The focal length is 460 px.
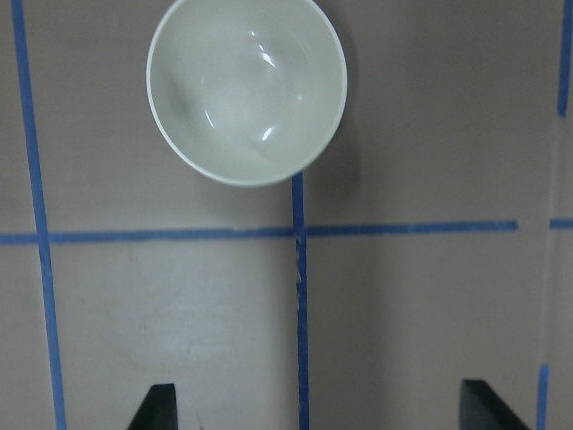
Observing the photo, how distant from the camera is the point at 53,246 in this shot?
427mm

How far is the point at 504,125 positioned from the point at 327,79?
17.4 centimetres

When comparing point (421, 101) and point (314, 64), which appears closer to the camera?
point (314, 64)

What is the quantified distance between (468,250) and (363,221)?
10.5cm

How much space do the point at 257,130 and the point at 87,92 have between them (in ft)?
0.51

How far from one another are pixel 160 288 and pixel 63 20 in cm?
25.3

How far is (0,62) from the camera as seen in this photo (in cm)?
40.5

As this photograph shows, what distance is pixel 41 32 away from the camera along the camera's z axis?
40.3 cm

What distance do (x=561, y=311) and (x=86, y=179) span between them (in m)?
0.47

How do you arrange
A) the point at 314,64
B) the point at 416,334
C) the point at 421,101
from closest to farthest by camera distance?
the point at 314,64 < the point at 421,101 < the point at 416,334

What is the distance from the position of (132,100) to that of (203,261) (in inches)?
6.31

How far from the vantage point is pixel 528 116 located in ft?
1.41

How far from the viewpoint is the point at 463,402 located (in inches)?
5.56

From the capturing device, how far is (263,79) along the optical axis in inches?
16.47

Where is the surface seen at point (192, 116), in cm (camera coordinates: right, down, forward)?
(-8.3, -8.7, 40.8)

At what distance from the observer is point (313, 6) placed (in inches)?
13.97

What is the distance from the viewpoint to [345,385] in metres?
0.46

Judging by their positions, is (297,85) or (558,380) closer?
(297,85)

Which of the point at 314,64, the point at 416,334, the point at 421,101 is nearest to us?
the point at 314,64

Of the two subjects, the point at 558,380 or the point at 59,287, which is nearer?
the point at 59,287

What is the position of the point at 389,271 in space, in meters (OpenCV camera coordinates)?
(0.099, 0.054, 0.443)

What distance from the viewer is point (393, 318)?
0.45 meters

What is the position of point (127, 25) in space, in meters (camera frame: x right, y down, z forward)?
(-0.140, -0.167, 0.408)
